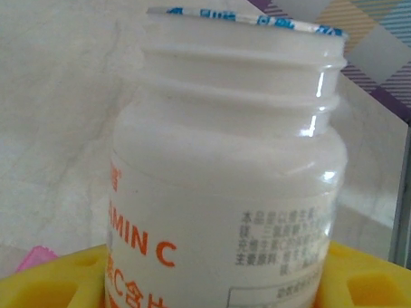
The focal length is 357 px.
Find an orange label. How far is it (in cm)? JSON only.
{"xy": [224, 205], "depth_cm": 5.6}
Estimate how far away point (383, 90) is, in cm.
67.4
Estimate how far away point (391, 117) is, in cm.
61.2
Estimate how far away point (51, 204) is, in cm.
31.6
